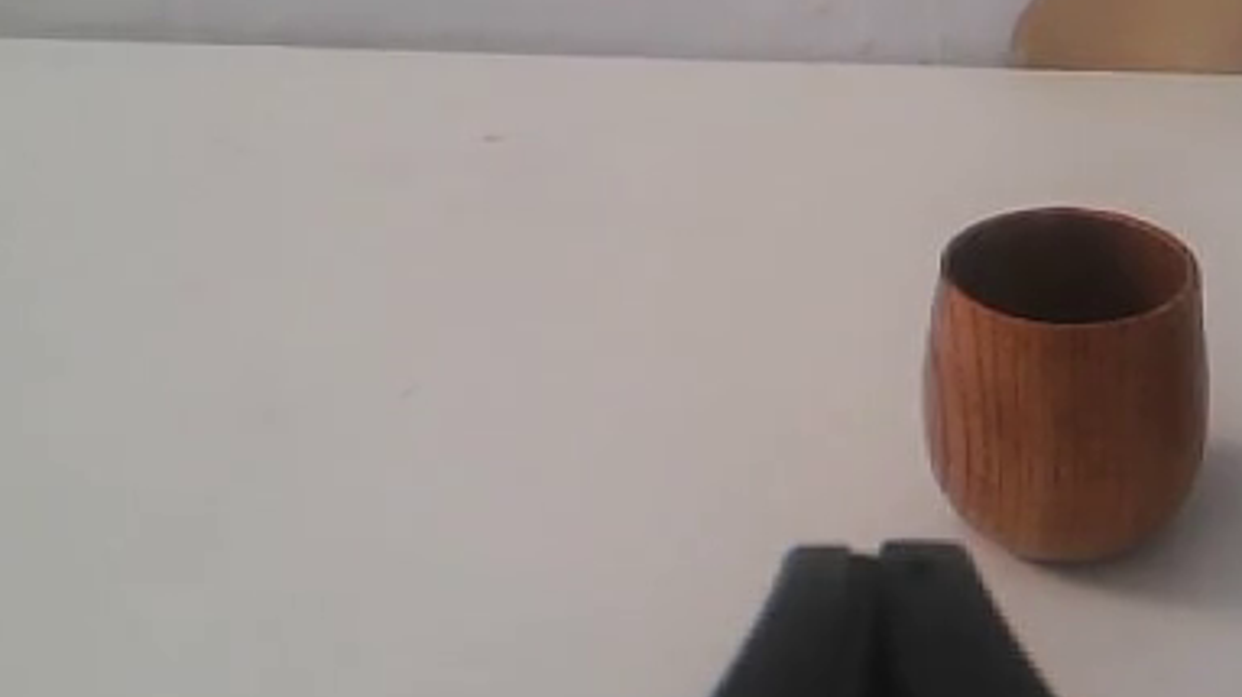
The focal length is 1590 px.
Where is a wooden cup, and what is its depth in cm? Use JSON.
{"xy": [1065, 361], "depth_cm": 37.6}
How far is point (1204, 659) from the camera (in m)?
0.383
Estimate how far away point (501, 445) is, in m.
0.475
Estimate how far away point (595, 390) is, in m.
0.501
